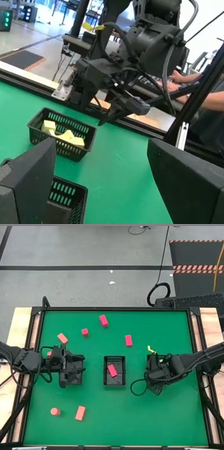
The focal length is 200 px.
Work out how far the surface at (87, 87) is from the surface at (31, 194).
I get 0.377 metres.
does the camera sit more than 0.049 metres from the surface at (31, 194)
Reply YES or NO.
YES.
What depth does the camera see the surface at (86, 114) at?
I'd estimate 0.723 metres.
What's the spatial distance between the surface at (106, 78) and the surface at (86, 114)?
0.389 metres
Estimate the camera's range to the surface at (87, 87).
It's 0.437 metres away.
